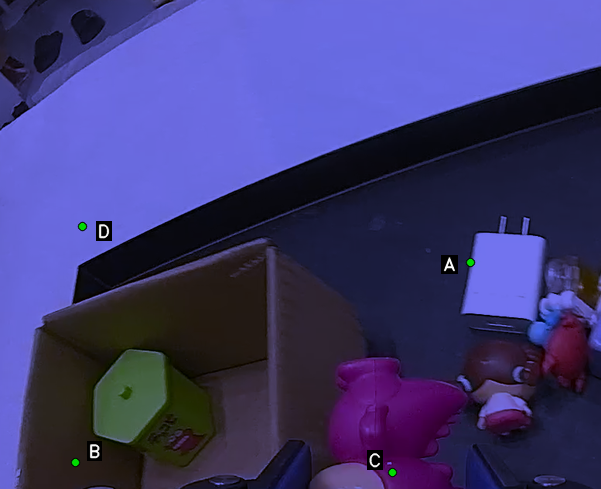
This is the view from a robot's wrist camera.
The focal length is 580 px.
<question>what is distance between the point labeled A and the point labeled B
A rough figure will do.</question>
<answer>around 218 mm</answer>
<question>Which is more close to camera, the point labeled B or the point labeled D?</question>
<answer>the point labeled B</answer>
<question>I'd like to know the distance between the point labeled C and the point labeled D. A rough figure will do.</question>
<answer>around 415 mm</answer>
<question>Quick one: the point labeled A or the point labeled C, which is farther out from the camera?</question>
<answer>the point labeled A</answer>
